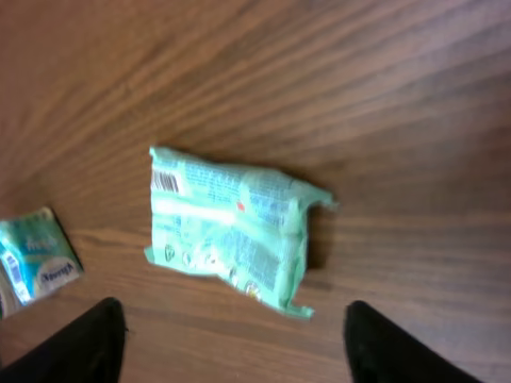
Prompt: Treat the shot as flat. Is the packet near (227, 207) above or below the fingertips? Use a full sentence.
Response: In the shot, the packet near (227, 207) is above the fingertips.

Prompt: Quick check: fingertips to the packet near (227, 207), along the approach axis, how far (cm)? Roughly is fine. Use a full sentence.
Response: For the fingertips to be even with the packet near (227, 207), the arm must advance 9 cm.

